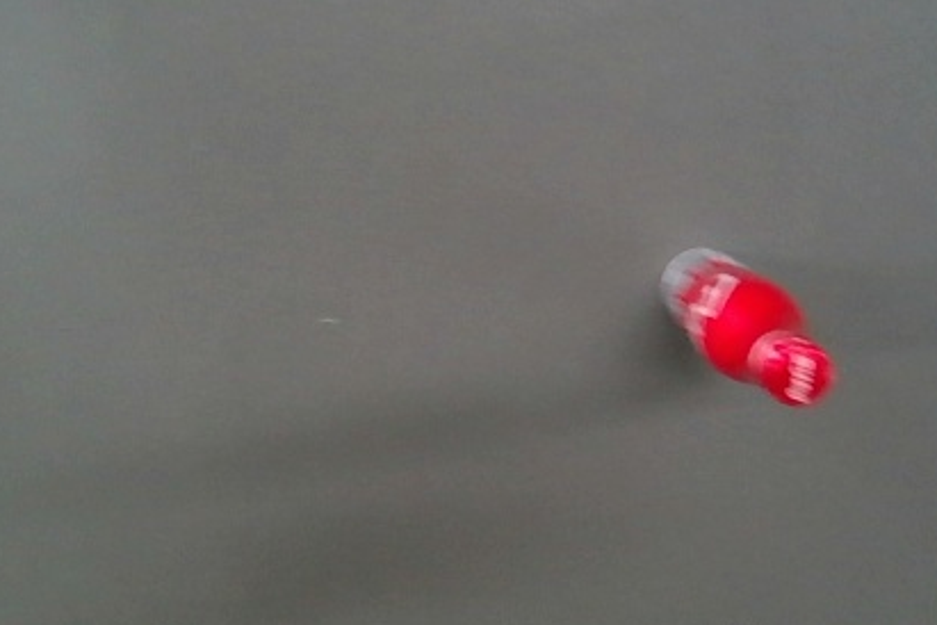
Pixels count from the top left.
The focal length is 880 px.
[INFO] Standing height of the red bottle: 18.8 cm
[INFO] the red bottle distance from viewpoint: 41.4 cm
